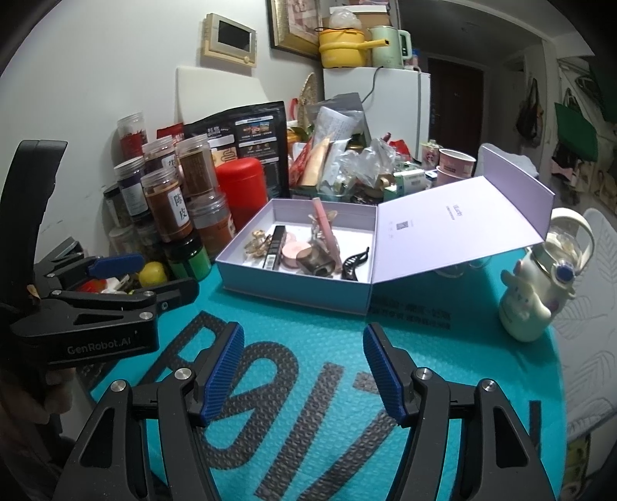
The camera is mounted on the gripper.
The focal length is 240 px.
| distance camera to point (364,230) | 0.466 metres |
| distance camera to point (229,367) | 0.094 metres |
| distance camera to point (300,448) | 0.177 metres |
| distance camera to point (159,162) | 0.320 metres |
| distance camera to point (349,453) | 0.169 metres |
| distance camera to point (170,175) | 0.305 metres |
